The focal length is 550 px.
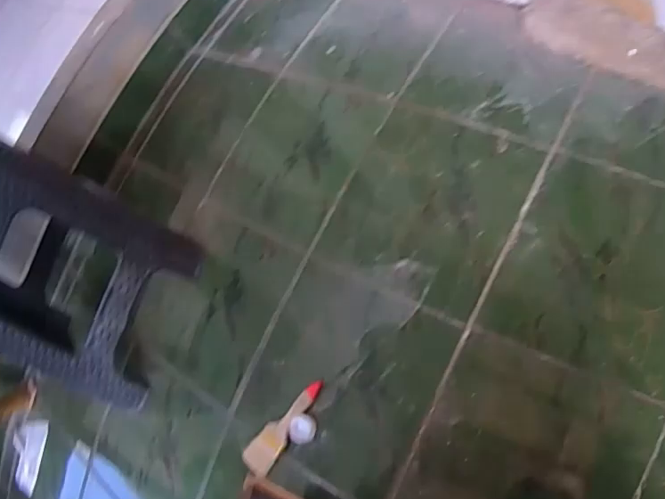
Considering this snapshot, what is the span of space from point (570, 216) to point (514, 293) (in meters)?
0.14

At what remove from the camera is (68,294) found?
1204 millimetres

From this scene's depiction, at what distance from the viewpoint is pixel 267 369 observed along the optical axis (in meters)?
0.88

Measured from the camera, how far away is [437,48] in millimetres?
965

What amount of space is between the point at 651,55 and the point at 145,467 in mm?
1165

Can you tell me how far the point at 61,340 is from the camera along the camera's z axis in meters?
1.21

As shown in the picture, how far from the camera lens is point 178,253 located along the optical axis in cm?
106.9

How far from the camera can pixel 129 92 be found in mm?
1201

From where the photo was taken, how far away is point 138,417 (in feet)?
3.22

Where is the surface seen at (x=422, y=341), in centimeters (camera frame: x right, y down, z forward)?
(12.8, 13.3, 77.8)

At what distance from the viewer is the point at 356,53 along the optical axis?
104.9 cm

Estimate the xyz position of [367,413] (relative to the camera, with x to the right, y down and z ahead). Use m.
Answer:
(0.042, 0.236, 0.780)

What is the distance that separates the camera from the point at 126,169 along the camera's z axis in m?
1.22

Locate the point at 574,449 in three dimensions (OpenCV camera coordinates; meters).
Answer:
(0.297, 0.263, 0.625)
